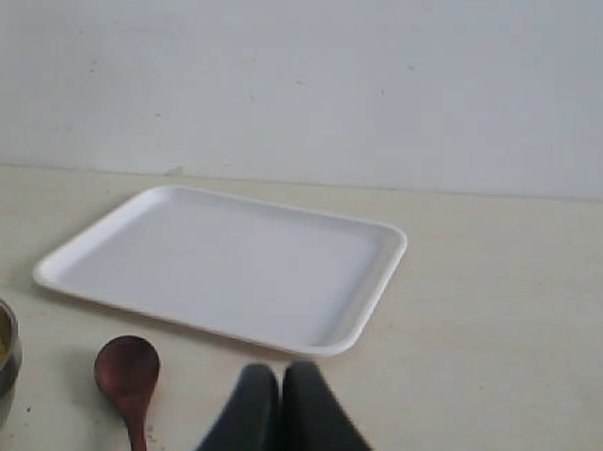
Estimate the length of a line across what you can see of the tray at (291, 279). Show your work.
Real size ≈ 25.7 cm
Opposite edges: (72, 239), (379, 296)
Size in the image = √((379 - 72)² + (296 - 239)²) = 312 px
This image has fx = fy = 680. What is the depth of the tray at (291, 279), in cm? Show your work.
Depth = focal length · real size / size in the image = 680 · 25.7 / 312 = 56.0 cm
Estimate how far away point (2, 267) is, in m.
0.550
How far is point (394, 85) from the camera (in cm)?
63.0
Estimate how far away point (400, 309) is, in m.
0.498
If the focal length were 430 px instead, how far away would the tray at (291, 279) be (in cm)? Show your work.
Depth = focal length · real size / size in the image = 430 · 25.7 / 312 = 35.4 cm
